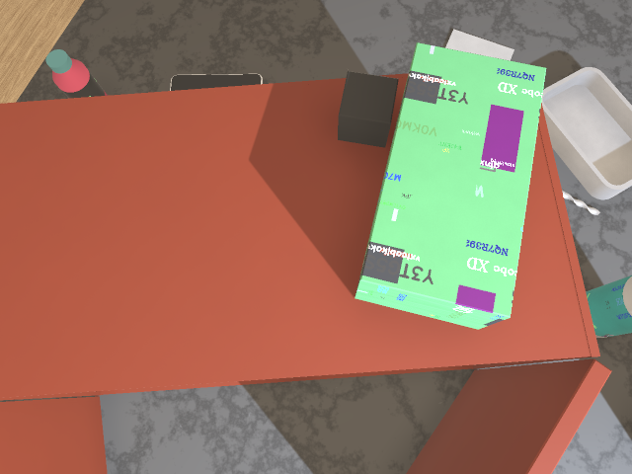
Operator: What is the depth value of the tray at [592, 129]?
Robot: About 738 mm
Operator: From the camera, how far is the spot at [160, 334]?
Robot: About 363 mm
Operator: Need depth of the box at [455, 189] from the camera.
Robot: About 318 mm
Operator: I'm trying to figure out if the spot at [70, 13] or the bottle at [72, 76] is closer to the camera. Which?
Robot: The bottle at [72, 76]
